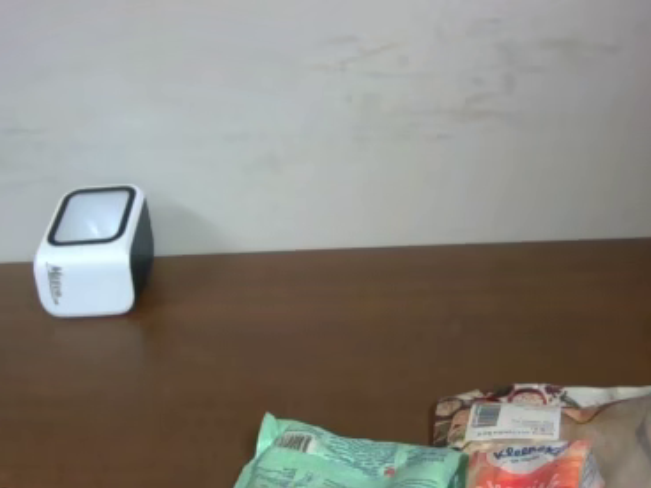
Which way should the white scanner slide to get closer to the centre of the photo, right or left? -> right
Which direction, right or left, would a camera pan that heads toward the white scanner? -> left
